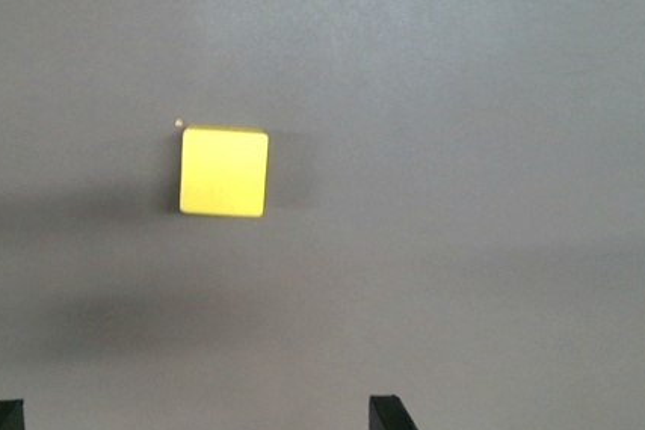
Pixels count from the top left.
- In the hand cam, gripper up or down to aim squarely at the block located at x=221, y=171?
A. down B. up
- B.
